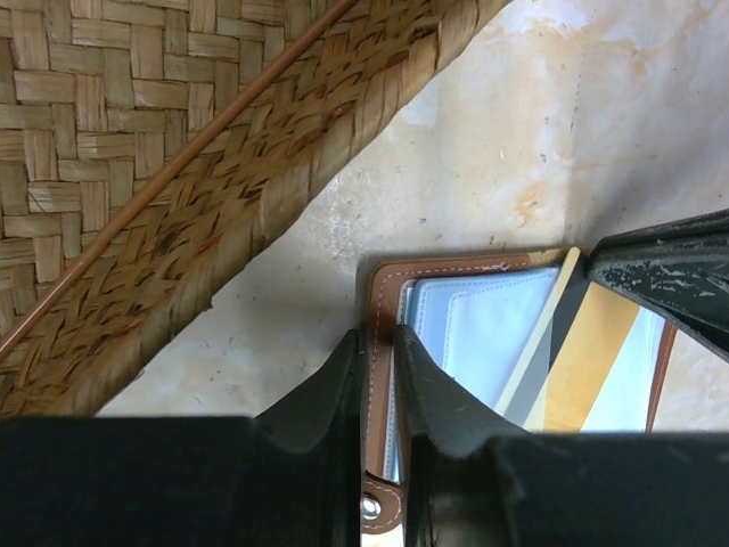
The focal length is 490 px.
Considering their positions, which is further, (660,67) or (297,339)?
(660,67)

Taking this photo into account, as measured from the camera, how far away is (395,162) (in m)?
0.138

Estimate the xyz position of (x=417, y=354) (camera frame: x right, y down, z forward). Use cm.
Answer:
(1.3, 1.9, 11.6)

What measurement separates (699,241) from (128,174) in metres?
0.162

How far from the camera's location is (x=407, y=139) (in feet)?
0.451

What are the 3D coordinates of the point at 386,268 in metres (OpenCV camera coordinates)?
(0.007, -0.001, 0.145)

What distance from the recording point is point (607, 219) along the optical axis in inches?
7.21

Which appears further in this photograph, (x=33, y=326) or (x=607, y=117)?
(x=607, y=117)

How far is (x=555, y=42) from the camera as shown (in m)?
0.147

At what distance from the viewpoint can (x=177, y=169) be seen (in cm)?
10.9

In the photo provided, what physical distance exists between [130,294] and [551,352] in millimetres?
156

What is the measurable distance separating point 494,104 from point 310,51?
6.2cm

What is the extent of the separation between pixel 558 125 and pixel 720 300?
7.8cm

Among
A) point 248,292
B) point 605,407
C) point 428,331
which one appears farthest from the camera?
point 605,407

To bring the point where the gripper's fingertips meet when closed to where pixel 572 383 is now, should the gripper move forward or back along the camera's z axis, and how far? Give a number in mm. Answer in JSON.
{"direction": "forward", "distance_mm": 52}

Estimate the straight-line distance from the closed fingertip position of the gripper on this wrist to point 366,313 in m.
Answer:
0.008

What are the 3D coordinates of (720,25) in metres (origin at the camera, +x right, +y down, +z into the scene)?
(0.130, -0.090, 0.174)

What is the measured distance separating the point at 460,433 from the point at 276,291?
7.8 cm

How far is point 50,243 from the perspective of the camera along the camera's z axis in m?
0.108

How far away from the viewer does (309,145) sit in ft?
0.223

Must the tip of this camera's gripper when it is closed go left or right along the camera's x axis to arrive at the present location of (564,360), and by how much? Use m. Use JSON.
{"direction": "right", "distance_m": 0.075}

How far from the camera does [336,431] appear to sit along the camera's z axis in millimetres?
72

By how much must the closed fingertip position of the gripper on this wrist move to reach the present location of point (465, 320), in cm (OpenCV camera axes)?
(2.9, -0.4, 1.4)

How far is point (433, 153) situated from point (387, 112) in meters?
0.080

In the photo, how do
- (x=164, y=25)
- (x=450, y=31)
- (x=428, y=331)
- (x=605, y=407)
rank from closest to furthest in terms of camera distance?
(x=450, y=31) < (x=164, y=25) < (x=428, y=331) < (x=605, y=407)

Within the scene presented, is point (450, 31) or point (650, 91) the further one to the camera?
point (650, 91)

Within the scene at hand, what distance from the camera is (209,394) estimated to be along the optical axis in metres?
0.139
